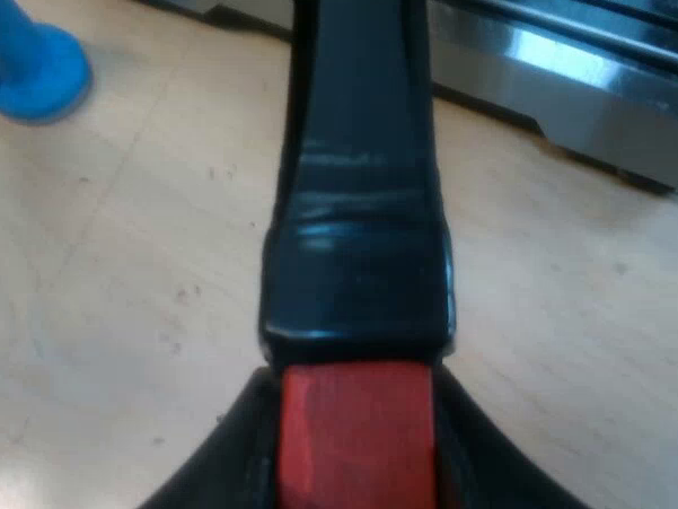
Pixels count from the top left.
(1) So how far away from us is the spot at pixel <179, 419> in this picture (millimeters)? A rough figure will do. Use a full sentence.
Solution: Along the camera's viewing axis, the spot at pixel <179, 419> is 291 mm out.
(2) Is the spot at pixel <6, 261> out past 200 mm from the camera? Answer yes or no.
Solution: Yes
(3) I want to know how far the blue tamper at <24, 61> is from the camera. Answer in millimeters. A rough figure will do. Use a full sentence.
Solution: From the lens, the blue tamper at <24, 61> is about 313 mm away.
